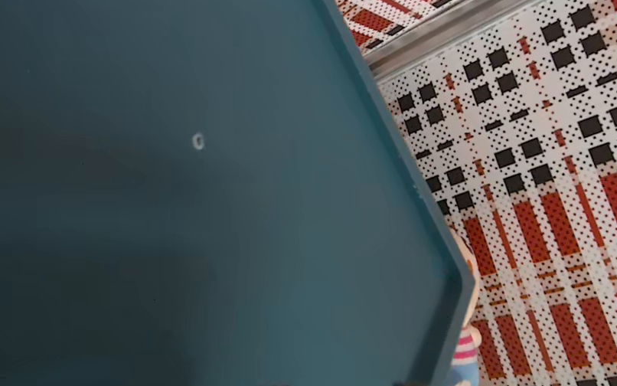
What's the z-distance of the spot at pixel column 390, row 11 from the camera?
Close to 56.9 centimeters.
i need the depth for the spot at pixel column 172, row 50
It's 12.9 centimeters away.
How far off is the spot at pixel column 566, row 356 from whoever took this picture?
60.1 centimeters.
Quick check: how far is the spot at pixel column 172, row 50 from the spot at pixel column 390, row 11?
Just about 48.6 centimeters.
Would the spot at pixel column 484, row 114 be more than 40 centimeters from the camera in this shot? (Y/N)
Y.
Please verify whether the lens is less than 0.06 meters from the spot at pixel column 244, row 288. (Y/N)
N.
